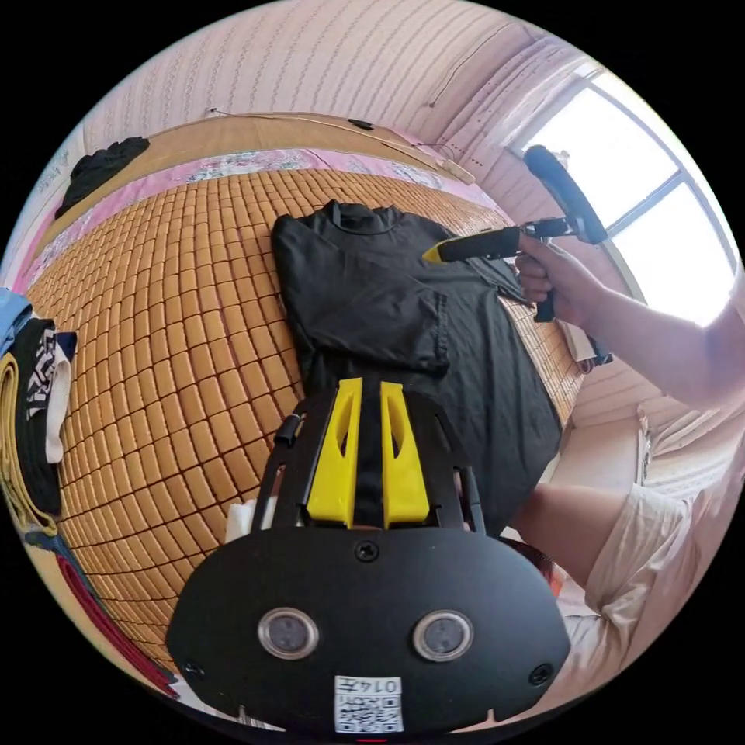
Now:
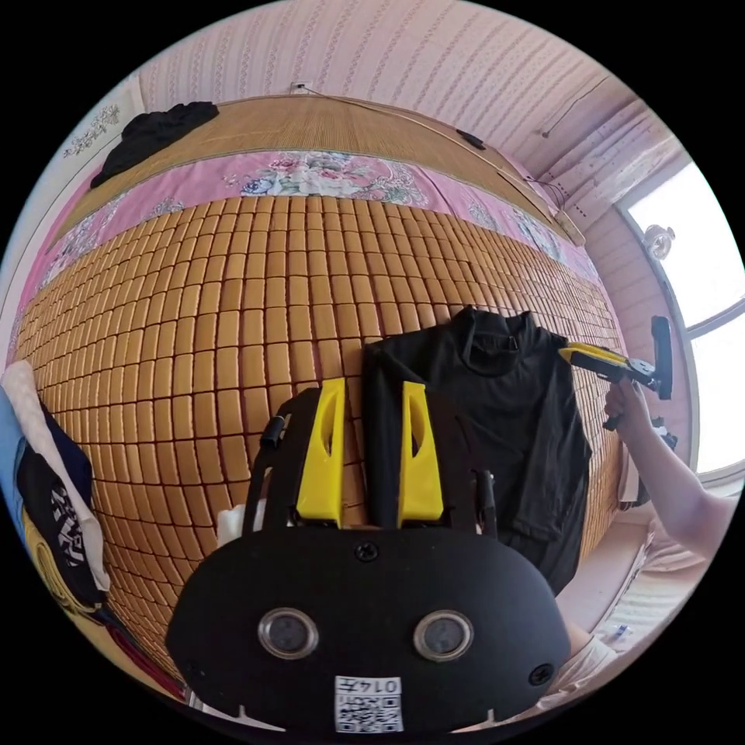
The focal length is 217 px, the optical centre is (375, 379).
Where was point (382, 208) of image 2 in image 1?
[277, 173]
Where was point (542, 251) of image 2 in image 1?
[419, 184]
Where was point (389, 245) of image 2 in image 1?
[282, 187]
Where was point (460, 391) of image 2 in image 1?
[334, 237]
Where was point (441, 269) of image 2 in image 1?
[318, 193]
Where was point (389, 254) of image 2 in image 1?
[281, 191]
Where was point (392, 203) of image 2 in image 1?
[284, 170]
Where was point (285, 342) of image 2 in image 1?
[220, 230]
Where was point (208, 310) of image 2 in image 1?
[175, 229]
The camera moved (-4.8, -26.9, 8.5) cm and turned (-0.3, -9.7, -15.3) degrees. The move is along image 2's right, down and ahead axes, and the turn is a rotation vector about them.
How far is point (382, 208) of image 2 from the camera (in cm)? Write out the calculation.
In image 1: (277, 173)
Lens distortion: too large to triangulate
Estimated depth ≈ 29.7 cm
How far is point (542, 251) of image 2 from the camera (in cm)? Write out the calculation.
In image 1: (419, 184)
Lens distortion: too large to triangulate
Estimated depth ≈ 46.9 cm
